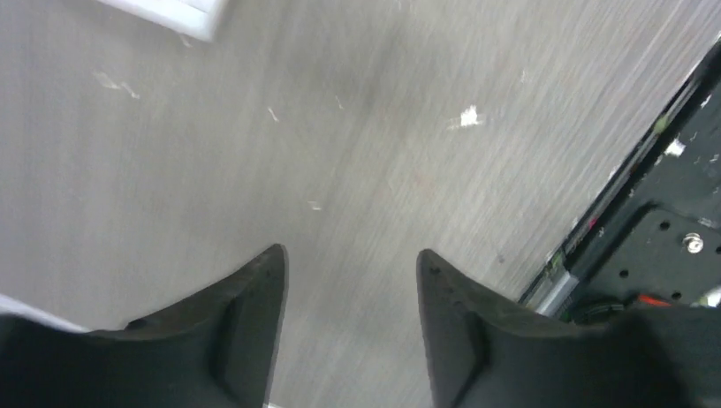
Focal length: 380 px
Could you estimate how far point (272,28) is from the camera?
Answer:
Its depth is about 23.5 cm.
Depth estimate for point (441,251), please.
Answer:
28.1 cm or so.
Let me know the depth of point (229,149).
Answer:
Around 27.0 cm.
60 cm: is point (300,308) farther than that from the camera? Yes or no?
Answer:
no
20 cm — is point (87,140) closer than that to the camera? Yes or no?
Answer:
no
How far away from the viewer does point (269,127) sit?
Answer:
Depth: 26.0 cm.
